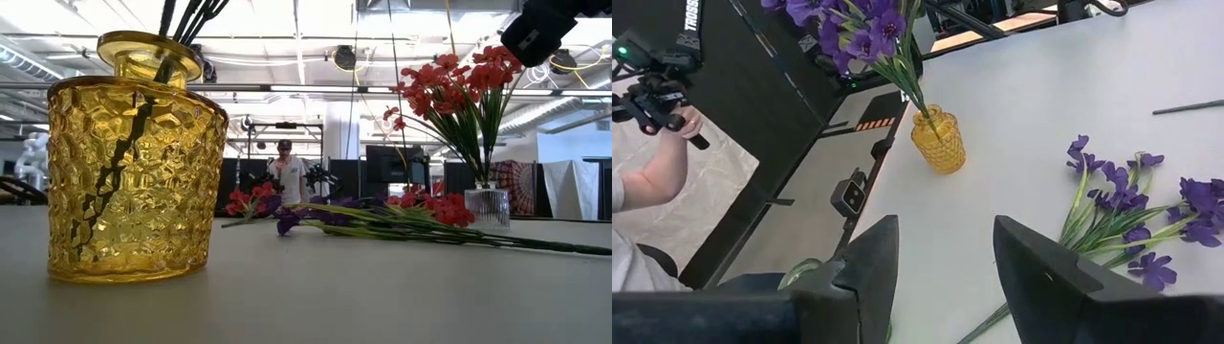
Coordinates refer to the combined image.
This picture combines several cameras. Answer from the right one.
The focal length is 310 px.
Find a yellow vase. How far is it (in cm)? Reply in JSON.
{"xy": [939, 141], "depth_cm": 46.9}
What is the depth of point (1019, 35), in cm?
71.5
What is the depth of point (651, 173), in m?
0.602
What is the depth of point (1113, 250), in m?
0.305
